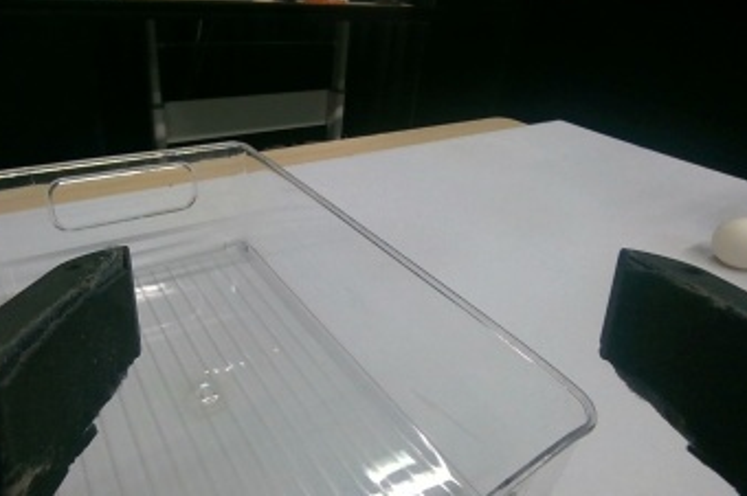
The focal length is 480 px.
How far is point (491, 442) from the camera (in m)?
0.193
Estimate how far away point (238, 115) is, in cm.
190.5
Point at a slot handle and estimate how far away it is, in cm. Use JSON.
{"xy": [121, 196], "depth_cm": 40.6}
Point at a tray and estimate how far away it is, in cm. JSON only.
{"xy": [280, 341], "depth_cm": 27.0}
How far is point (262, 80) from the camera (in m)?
1.918
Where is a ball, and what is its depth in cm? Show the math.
Location: (745, 240)
Opposite edges: (744, 216), (744, 271)
Span in pixels = 271 - 216 = 55 px
Physical span ≈ 4.3 cm
Distance = focal length × physical span / span in pixels = 480 × 4.3 / 55 = 37.5 cm
